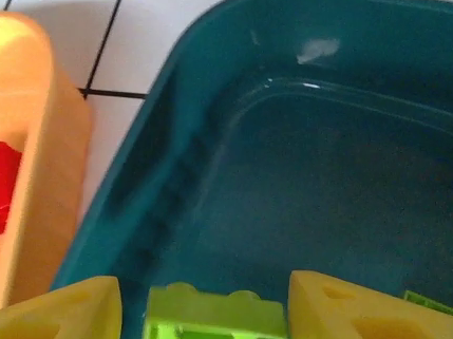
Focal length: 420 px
Question: gripper too close to the dark teal tub located at column 331, row 130. which way should it move sideways, left or right?
Answer: Left.

Question: Is the gripper's fingertip position past the dark teal tub located at column 331, row 130 after moving 200 millimetres forward? Write 1 for yes and 0 for no.
Answer: 1

